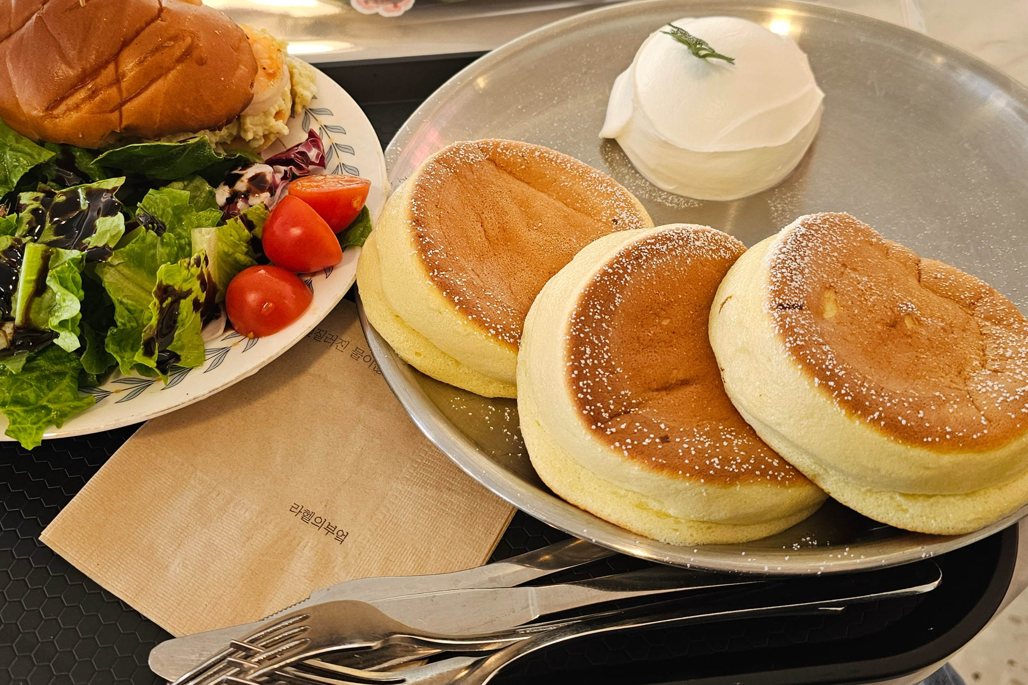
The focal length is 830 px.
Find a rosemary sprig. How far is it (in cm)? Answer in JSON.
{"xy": [696, 44], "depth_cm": 35.3}
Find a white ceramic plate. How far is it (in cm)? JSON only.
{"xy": [231, 345], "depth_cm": 30.0}
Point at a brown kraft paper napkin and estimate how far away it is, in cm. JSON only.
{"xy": [275, 495], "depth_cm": 28.4}
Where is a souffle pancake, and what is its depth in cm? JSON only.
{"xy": [648, 397], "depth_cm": 25.0}
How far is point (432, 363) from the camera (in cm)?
28.5
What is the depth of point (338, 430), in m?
0.30
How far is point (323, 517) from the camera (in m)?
0.28
